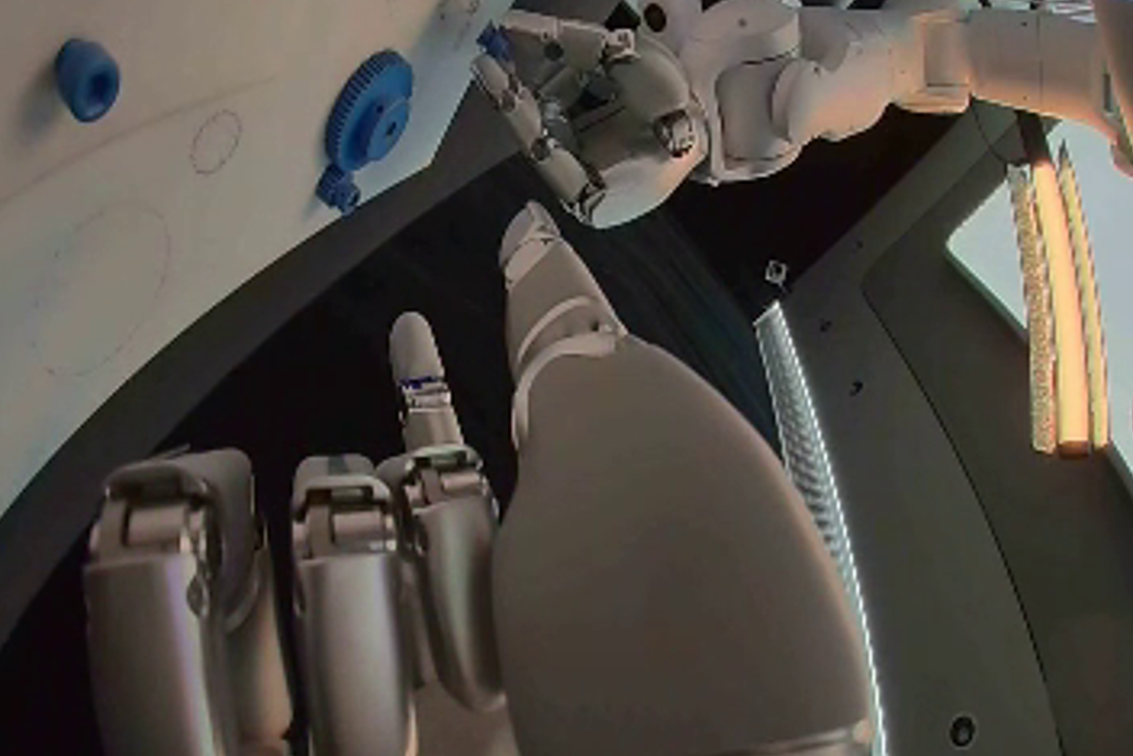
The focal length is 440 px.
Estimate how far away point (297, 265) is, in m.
0.283
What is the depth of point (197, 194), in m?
0.135
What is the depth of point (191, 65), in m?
0.095
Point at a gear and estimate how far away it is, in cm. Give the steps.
Pixel: (368, 114)
Endpoints: (341, 173), (400, 55)
Apparent span = √((400 − 341)² + (173 − 55)²) = 132 px
Physical span ≈ 6.0 cm
Depth = focal length × physical span / apparent span = 440 × 6.0 / 132 = 20.0 cm
